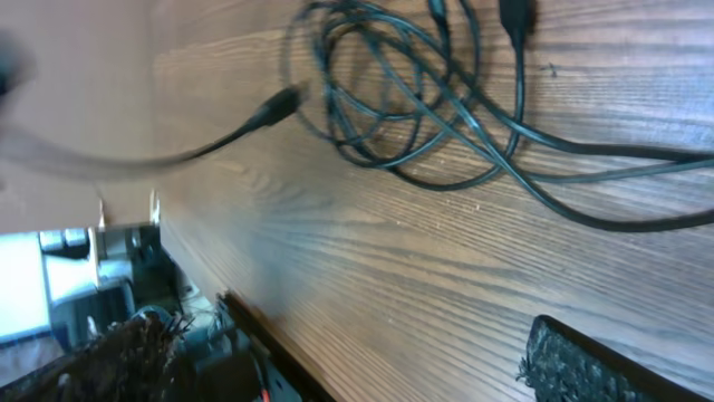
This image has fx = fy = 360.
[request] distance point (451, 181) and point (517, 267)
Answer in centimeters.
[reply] ~6.7 cm
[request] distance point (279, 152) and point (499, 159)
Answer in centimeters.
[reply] ~25.6 cm
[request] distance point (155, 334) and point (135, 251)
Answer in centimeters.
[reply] ~411.7 cm
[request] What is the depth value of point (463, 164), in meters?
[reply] ~0.231 m
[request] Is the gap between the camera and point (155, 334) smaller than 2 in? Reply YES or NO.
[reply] NO
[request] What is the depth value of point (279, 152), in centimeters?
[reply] ~40.2 cm
